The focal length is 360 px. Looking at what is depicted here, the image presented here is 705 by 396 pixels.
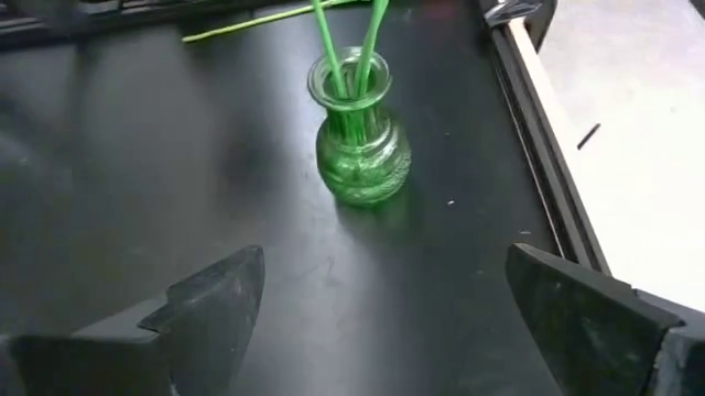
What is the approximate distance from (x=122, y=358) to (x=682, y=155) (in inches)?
65.12

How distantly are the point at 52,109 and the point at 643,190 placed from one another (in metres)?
1.53

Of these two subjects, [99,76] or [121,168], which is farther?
[99,76]

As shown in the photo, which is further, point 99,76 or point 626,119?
point 626,119

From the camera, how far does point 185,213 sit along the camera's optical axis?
33.5 cm

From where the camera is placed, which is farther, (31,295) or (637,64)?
(637,64)

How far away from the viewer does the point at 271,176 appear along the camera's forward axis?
34.3 centimetres

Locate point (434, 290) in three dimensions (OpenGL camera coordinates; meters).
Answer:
(0.060, -0.073, -0.283)

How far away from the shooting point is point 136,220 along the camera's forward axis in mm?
337

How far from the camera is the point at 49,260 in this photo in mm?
329

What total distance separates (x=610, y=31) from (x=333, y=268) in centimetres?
177.3

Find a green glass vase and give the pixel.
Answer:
(359, 143)

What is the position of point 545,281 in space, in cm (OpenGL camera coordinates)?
(4.6, -2.0, -8.8)

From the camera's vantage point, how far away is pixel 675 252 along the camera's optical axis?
1096mm

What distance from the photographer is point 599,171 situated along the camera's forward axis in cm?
123.6

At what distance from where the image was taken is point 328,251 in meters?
0.30

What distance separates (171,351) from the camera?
6.0cm

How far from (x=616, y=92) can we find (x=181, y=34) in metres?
1.53
